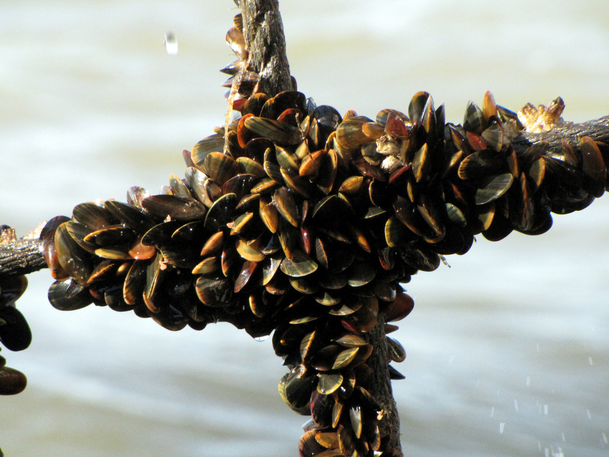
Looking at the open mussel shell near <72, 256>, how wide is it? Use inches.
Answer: The open mussel shell near <72, 256>: about 0.4 inches.
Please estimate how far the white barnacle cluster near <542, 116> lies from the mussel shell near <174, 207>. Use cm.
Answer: Just about 14.0 centimetres.
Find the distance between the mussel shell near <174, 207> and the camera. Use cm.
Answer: About 29.7 centimetres.
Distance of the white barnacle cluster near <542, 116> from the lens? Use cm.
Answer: Roughly 30.3 centimetres.
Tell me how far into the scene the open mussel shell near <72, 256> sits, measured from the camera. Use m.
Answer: It's 0.308 metres away.
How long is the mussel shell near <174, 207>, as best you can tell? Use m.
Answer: It measures roughly 0.023 metres.
